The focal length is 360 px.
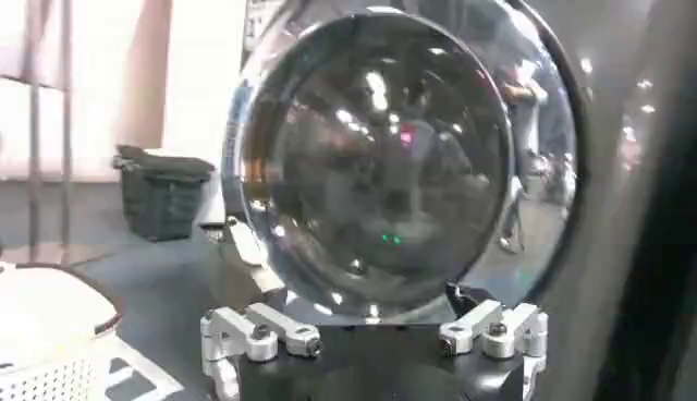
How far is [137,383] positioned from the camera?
2.704 ft

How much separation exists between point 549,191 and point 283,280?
1.316 feet

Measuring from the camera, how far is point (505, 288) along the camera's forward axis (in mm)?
421

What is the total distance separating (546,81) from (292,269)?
0.445m

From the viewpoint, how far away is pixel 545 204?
0.404m

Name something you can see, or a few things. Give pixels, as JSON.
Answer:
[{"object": "dryer door", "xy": [381, 165]}]

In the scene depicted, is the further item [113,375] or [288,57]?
[113,375]

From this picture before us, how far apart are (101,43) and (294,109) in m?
1.425

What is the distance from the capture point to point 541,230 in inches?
16.04

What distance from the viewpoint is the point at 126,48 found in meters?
1.593

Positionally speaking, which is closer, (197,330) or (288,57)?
(288,57)

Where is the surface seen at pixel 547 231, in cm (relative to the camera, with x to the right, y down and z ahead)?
(22.6, 3.0, 40.6)

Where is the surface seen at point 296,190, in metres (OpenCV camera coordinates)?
(-0.094, -0.026, 0.619)

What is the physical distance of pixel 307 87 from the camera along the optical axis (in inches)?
22.47

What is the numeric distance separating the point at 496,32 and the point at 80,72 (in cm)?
170.5

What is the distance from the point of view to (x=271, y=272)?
58.2 centimetres

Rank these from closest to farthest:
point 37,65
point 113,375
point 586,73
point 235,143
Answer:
1. point 586,73
2. point 235,143
3. point 113,375
4. point 37,65

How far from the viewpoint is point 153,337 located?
1.017m
